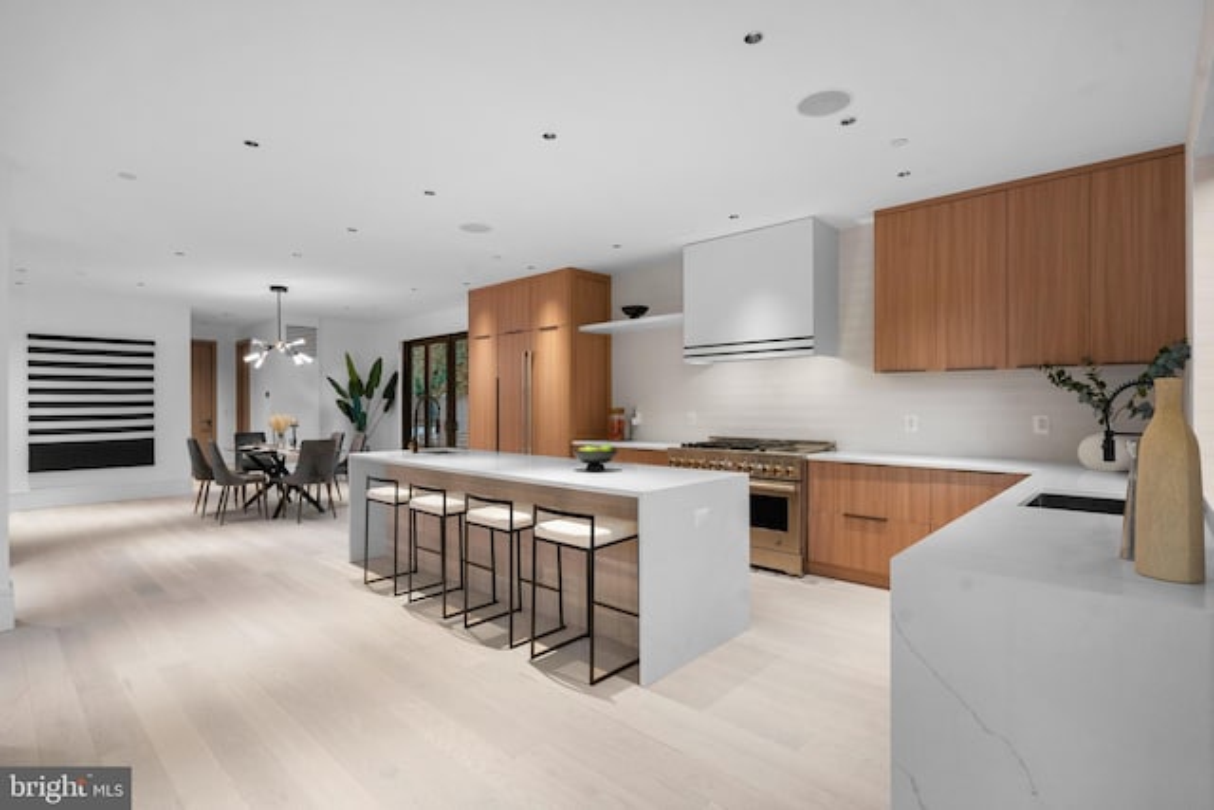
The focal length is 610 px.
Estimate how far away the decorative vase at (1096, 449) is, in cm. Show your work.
Edge pixels: (1076, 452), (1133, 452)
True span ~ 31.5 cm
Span in the image = 1133 - 1076 = 57 px
Depth = focal length * true span / span in the image = 610 * 31.5 / 57 = 337.1 cm
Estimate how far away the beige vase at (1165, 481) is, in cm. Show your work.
Edge pixels: (1169, 377), (1169, 582)
True span ~ 38.2 cm
Span in the image = 582 - 377 = 205 px
Depth = focal length * true span / span in the image = 610 * 38.2 / 205 = 113.7 cm
